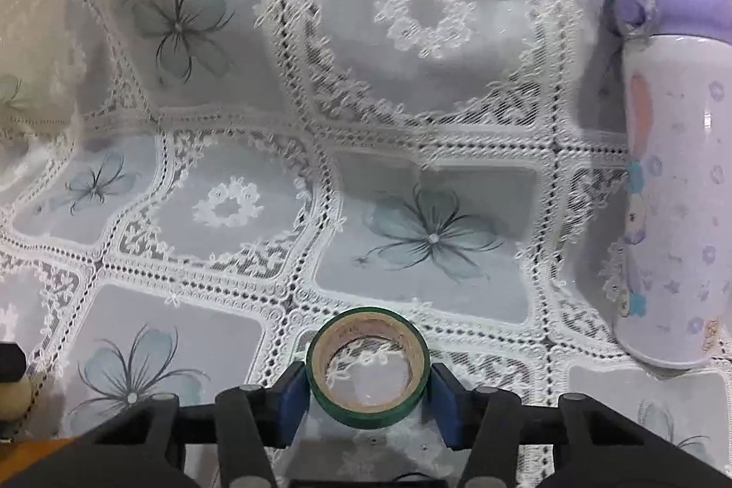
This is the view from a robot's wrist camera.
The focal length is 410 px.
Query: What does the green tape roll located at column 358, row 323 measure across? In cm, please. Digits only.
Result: 4.2
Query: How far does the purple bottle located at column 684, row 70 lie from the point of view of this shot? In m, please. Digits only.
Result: 0.106
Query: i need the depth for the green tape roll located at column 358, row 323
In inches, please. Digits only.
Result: 6.2
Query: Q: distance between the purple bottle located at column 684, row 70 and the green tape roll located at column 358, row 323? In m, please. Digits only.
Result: 0.169
